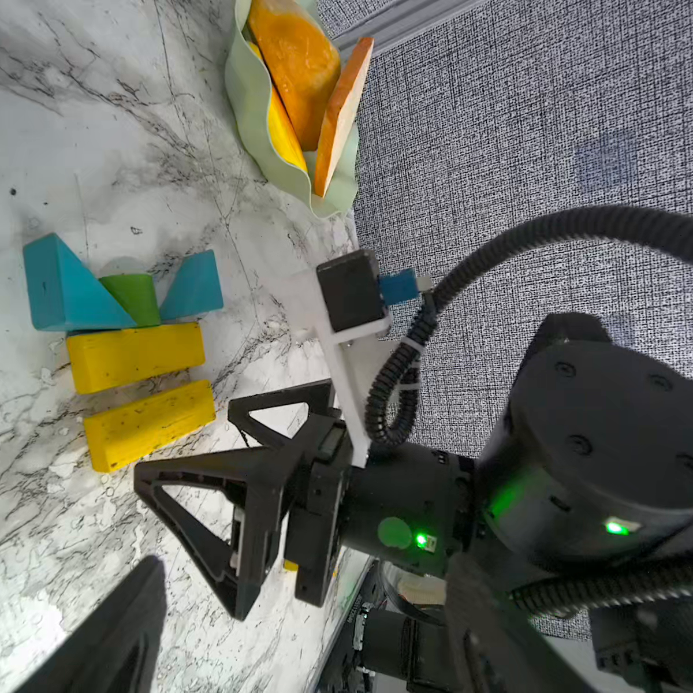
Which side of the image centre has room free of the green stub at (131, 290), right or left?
right
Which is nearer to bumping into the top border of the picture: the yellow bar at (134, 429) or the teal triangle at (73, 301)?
the teal triangle
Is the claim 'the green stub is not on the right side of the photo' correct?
yes
